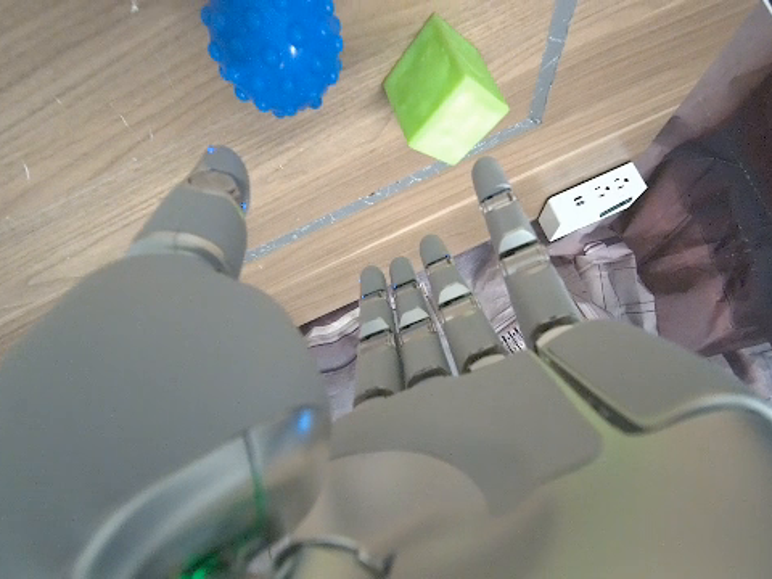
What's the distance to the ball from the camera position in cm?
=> 15.4 centimetres
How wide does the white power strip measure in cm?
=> 6.7 centimetres
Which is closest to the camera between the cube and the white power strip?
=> the cube
